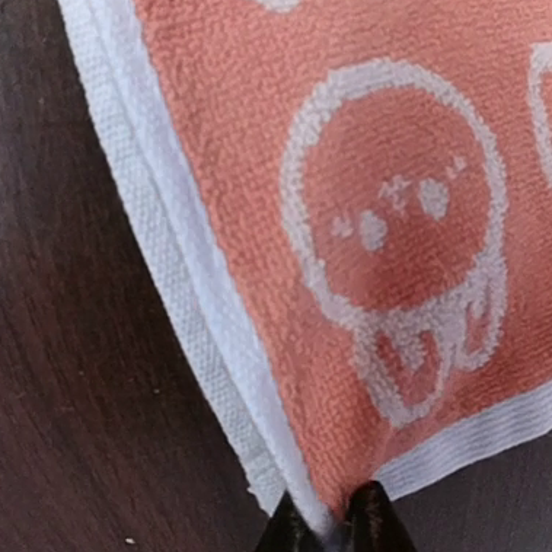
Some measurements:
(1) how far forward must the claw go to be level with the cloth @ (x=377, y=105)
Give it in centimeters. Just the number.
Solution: 2.5
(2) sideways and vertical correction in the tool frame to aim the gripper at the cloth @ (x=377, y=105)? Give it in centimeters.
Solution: right: 0.7, then up: 7.4
